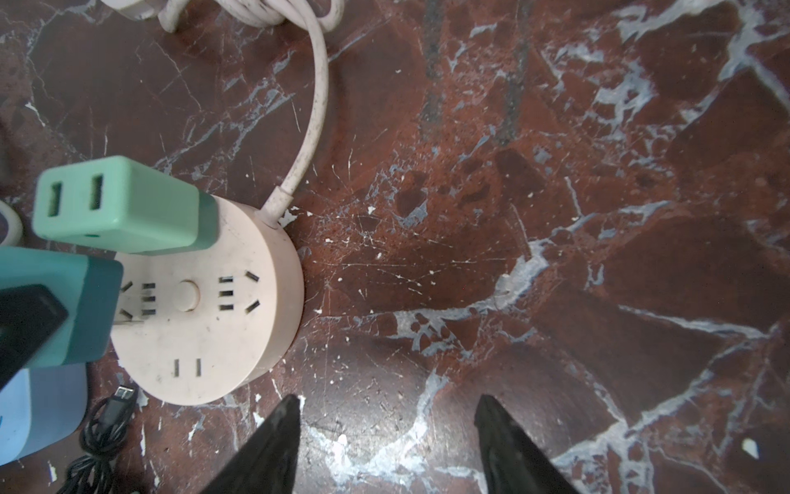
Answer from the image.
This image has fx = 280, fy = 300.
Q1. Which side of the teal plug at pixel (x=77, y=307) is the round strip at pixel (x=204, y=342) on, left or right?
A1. right

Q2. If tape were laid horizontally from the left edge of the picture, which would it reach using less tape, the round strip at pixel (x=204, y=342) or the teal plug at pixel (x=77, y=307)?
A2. the teal plug

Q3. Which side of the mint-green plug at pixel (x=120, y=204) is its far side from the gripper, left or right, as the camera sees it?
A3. left

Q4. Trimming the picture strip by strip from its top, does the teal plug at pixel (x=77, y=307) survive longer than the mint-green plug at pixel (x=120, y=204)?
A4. yes

